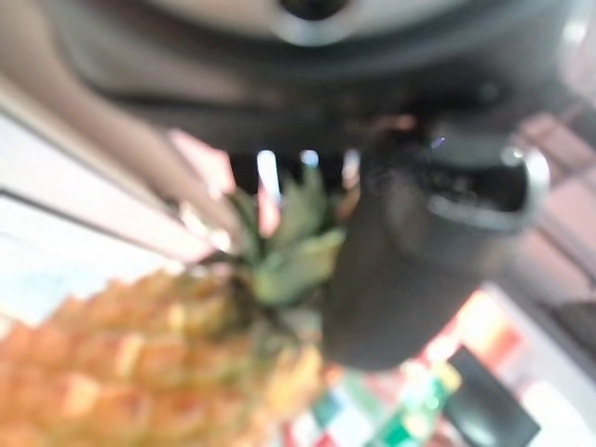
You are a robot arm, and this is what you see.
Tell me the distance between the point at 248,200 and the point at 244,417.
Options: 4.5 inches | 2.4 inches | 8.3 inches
4.5 inches
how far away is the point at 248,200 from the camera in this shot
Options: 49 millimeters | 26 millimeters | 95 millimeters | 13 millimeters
95 millimeters
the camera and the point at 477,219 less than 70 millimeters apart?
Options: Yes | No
Yes
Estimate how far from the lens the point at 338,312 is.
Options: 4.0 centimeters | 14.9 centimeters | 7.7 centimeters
7.7 centimeters
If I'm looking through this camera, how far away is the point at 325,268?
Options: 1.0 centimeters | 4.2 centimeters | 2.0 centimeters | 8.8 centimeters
8.8 centimeters
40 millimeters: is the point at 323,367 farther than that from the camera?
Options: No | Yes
Yes
